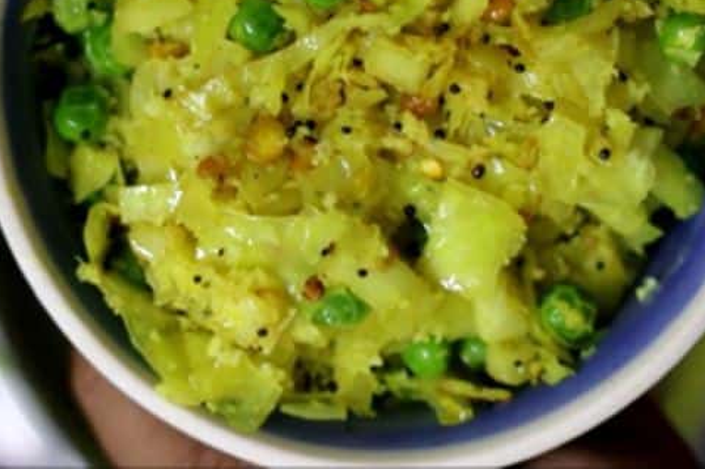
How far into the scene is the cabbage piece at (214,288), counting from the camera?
0.284 meters.
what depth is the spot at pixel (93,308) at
0.292 meters.
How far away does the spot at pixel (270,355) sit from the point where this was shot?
0.288 meters.
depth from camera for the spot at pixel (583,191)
0.284 meters.
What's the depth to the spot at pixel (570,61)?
0.280 meters.
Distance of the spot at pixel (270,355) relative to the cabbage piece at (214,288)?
0.012 meters.
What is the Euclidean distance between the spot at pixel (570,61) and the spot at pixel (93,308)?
0.072 meters.
